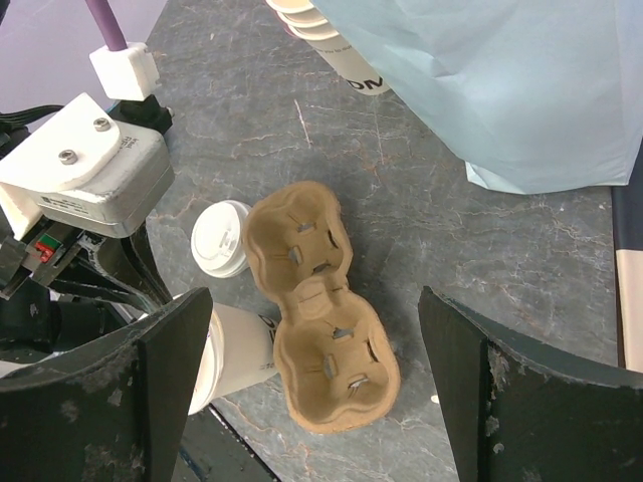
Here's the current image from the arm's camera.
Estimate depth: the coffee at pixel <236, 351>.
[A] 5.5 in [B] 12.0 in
B
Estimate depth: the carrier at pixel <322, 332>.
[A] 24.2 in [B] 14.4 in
B
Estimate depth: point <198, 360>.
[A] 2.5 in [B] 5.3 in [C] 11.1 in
B
